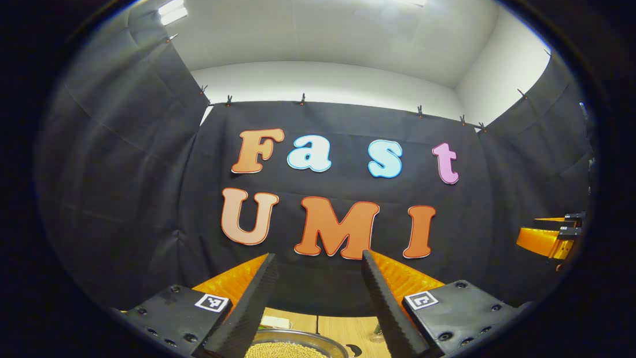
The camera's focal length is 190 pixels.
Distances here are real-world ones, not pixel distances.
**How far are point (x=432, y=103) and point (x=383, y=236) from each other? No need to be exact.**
2.11 m.

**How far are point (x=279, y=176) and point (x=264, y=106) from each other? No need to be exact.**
0.63 m.

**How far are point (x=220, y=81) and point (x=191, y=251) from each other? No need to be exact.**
2.53 m.

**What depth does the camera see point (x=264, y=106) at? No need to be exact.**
1.15 m.

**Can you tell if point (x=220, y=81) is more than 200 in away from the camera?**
Nope.

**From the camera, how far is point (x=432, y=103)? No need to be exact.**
1.86 m.

